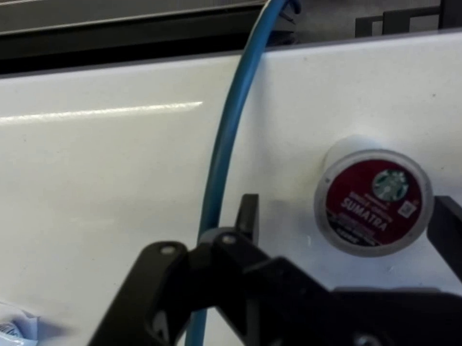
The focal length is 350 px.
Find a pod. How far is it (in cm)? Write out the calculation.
Position in the image: (373, 203)
Endpoints: (314, 203), (433, 203)
Apparent size = 433 − 314 = 119 px
Real size ≈ 4.9 cm
Depth = focal length × real size / apparent size = 350 × 4.9 / 119 = 14.4 cm
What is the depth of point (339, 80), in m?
0.169
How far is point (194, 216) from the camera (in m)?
0.204
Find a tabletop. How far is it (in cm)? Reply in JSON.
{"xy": [111, 177], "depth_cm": 19.9}
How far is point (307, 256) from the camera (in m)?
0.207
